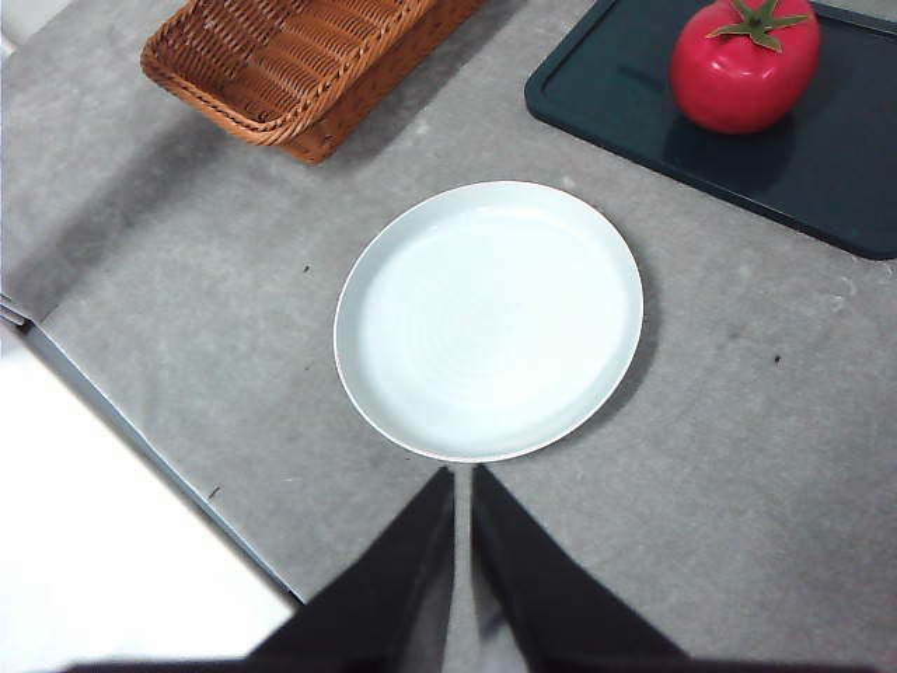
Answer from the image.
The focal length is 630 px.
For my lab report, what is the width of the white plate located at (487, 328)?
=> roughly 18.4 centimetres
